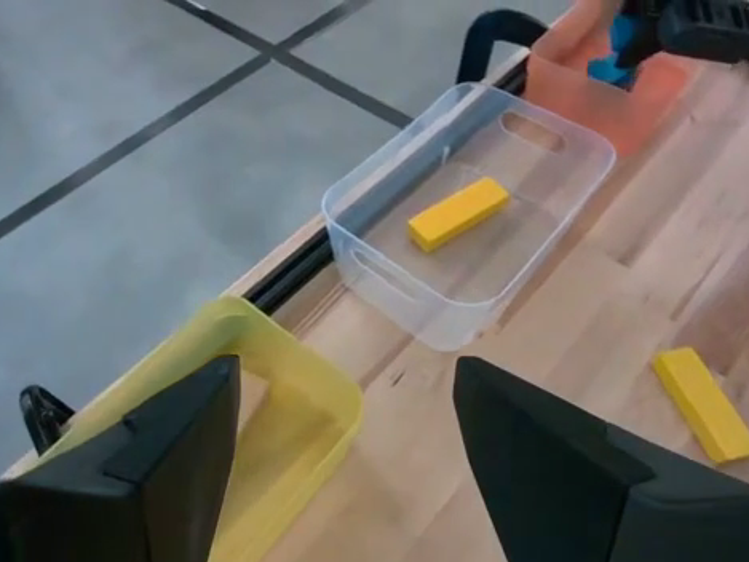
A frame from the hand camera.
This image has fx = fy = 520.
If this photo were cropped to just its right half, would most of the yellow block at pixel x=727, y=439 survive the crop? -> Yes.
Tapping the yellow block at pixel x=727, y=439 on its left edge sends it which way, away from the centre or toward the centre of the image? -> Away from the centre.
